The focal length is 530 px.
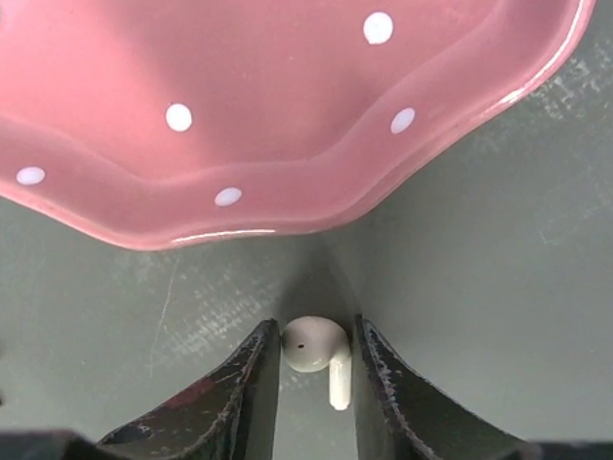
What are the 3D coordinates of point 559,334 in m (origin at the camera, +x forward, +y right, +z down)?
(0.138, 0.068, 0.028)

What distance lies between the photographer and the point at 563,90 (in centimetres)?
12.1

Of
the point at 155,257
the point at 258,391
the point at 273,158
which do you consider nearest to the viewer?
the point at 258,391

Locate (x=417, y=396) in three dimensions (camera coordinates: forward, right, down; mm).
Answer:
(89, 19, 29)

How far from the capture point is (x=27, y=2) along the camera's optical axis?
12.9 centimetres

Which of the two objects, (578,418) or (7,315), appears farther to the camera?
(7,315)

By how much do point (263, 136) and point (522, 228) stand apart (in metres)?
0.07

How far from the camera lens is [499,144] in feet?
0.42

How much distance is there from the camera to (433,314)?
14.3 centimetres

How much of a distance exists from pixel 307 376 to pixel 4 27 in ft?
0.39

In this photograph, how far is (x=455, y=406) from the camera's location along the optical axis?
86 mm

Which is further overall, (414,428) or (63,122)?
(63,122)

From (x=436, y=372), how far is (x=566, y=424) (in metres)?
0.04

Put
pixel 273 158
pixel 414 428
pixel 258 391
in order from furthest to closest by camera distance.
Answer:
pixel 273 158 → pixel 258 391 → pixel 414 428

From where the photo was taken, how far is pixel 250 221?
11.9cm

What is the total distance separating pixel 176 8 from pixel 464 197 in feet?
0.27

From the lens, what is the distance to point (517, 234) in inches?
5.20

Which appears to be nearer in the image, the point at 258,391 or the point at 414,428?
the point at 414,428

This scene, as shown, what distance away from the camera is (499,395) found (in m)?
0.15

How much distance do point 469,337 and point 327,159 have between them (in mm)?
64

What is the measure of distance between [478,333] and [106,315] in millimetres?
110

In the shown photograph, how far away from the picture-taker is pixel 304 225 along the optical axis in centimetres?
11.6

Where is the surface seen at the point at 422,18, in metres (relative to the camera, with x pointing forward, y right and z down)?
(0.114, 0.025, -0.045)
